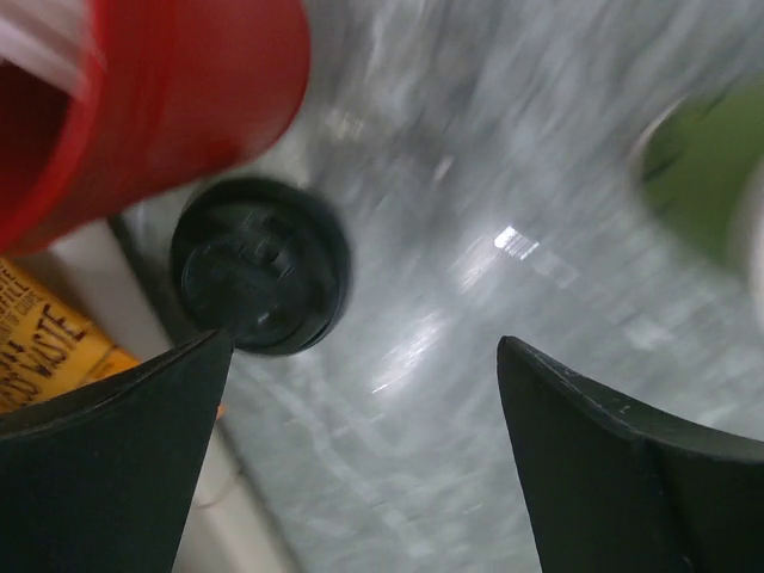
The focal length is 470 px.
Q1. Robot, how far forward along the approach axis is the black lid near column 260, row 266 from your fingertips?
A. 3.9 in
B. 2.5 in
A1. B.

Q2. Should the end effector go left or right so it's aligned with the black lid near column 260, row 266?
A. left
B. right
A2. A.

